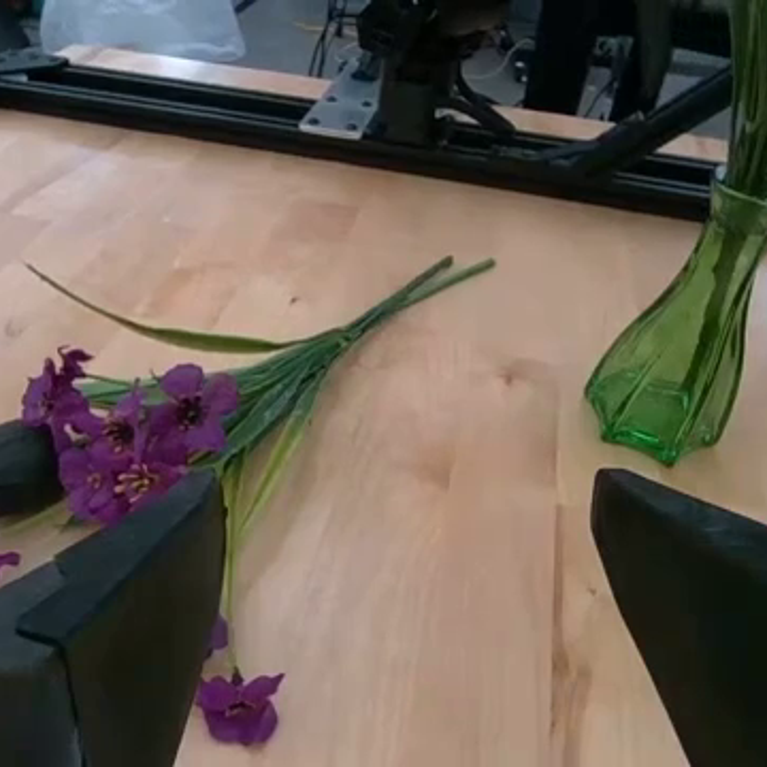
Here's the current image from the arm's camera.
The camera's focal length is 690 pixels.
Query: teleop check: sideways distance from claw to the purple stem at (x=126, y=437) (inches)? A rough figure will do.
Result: About 3 inches to the left.
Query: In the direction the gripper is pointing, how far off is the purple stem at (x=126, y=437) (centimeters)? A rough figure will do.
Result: The purple stem at (x=126, y=437): 12 centimeters.
